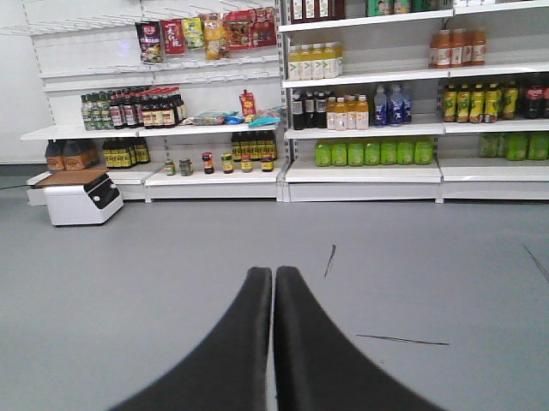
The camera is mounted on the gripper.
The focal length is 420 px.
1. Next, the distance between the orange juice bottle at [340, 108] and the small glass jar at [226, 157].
31.4 inches
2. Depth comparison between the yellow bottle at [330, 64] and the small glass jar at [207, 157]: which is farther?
the small glass jar
